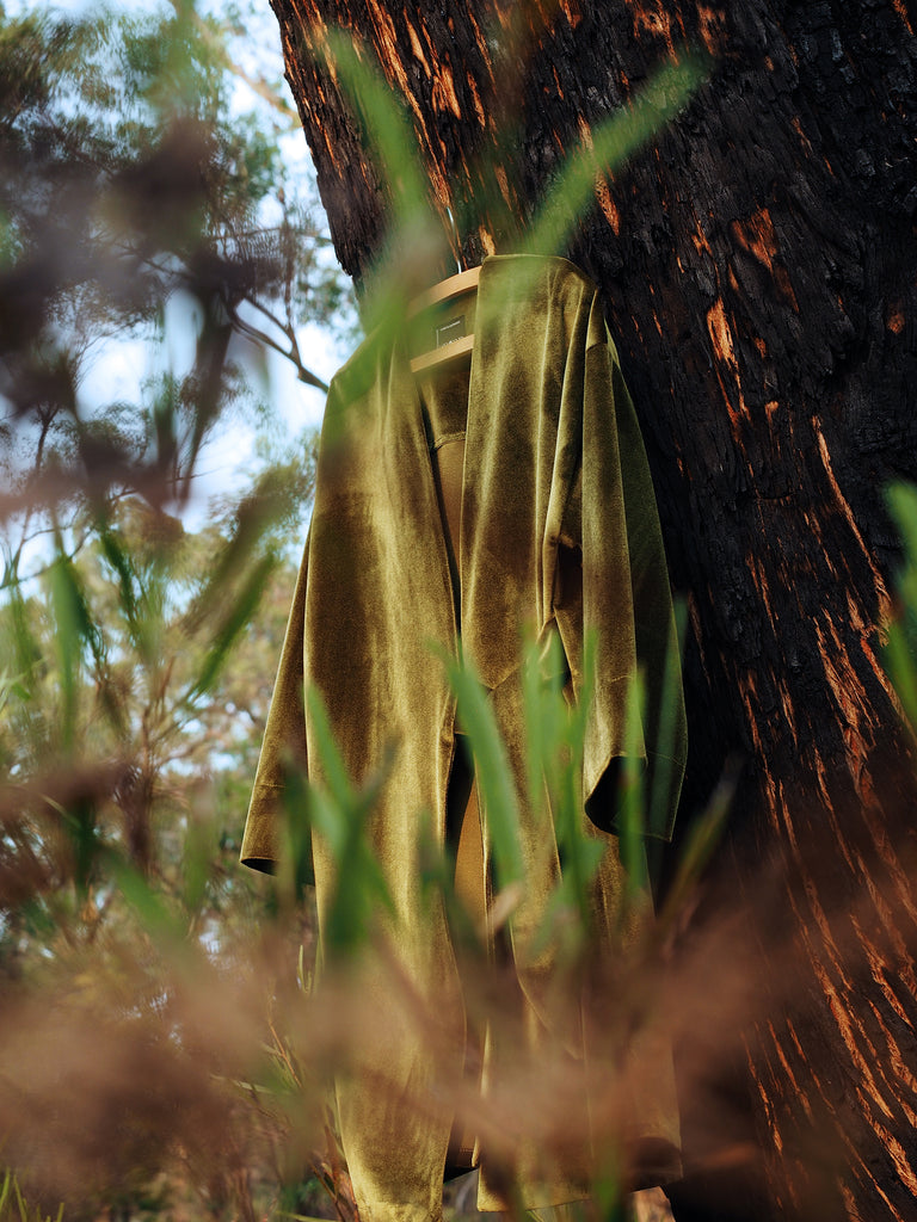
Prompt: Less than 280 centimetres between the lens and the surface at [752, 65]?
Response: Yes.

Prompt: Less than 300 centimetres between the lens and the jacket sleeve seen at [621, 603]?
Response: Yes.

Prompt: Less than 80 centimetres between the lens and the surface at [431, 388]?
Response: No.

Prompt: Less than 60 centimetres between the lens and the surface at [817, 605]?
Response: No.

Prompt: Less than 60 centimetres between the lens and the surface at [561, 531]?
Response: No.

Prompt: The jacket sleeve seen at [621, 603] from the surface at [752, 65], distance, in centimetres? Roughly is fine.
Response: As the crow flies, the jacket sleeve seen at [621, 603] to the surface at [752, 65] is 62 centimetres.

